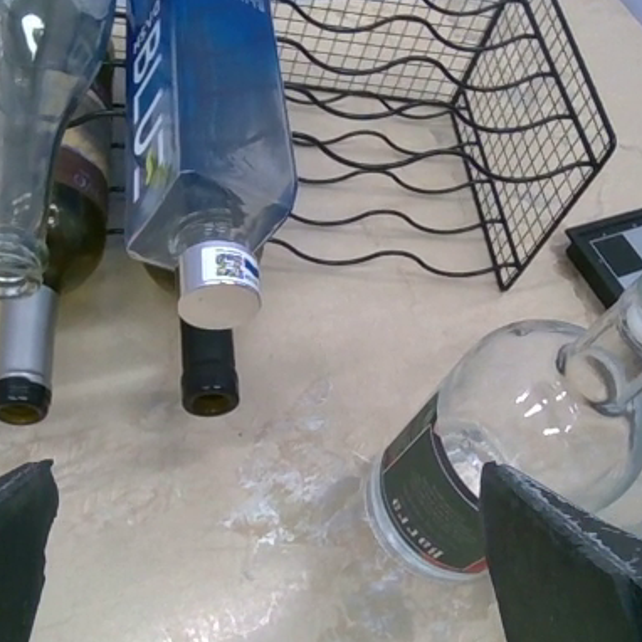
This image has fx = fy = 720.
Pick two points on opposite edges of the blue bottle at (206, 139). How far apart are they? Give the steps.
Real span ≈ 7.4 cm
Edge pixels: (128, 139), (289, 139)
Span in the image = 289 − 128 = 161 px
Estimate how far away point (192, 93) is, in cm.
30.6
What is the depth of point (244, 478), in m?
0.415
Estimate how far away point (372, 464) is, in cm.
43.8
